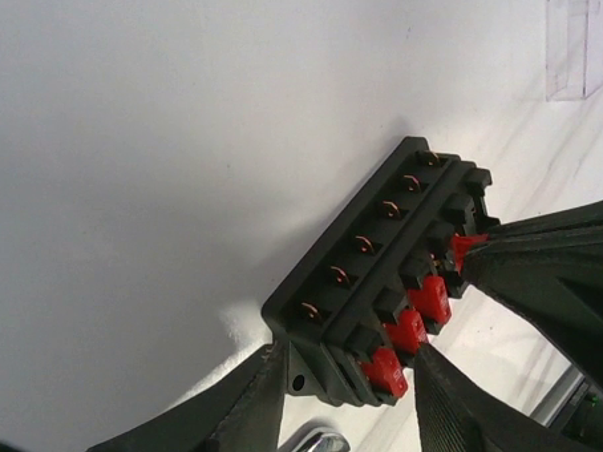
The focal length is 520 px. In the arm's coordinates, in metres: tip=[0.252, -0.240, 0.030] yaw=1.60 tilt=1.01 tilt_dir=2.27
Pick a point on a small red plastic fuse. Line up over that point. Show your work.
Small red plastic fuse: pixel (407, 334)
Where the gripper would land: (327, 349)
Error right in the image ≈ 0.027 m
Error up in the image ≈ -0.001 m
Image right, in the arm's axes = (cos(yaw), sin(yaw)) = (cos(1.60), sin(1.60)) = (-0.029, 1.000)
Image up, in the arm's axes = (-sin(yaw), cos(yaw)) = (-1.000, -0.029)
Move = error right × image right + error up × image up = 0.027 × (-0.029, 1.000) + (-0.001) × (-1.000, -0.029) = (0.000, 0.027) m
Target = tip + move = (0.252, -0.240) + (0.000, 0.027) = (0.252, -0.213) m
Length of the move = √(0.000² + 0.027²) = 0.027 m
Lined up to begin with (within 0.02 m)? 0.027 ≥ 0.02, so no
